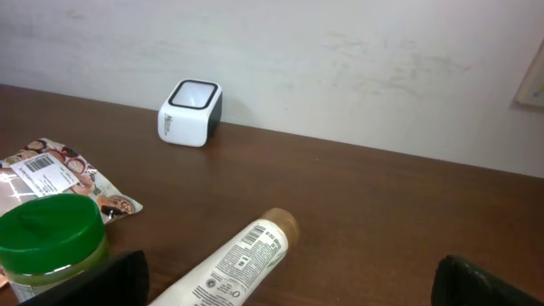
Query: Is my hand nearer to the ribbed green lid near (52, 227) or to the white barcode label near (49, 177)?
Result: The ribbed green lid
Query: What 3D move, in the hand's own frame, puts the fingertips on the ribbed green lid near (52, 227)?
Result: Left by 18 centimeters, then down by 6 centimeters, then forward by 10 centimeters
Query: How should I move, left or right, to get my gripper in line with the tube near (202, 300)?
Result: Left
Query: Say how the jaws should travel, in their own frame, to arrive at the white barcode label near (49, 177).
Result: Left by 28 centimeters, then down by 9 centimeters, then forward by 22 centimeters
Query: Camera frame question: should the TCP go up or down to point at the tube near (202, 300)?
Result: Down
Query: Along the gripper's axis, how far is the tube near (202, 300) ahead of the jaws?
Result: 9 centimeters
